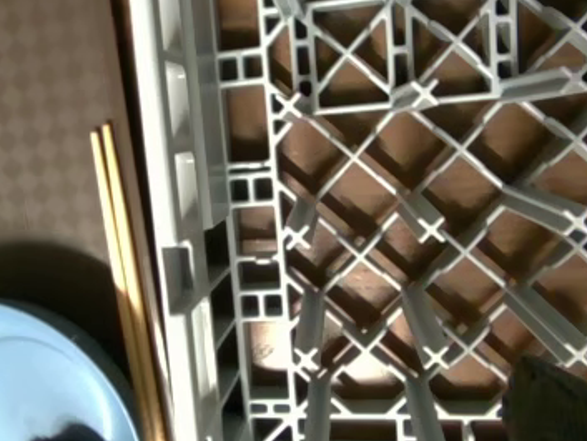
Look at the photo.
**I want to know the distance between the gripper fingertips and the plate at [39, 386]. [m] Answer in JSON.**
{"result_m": 0.309}

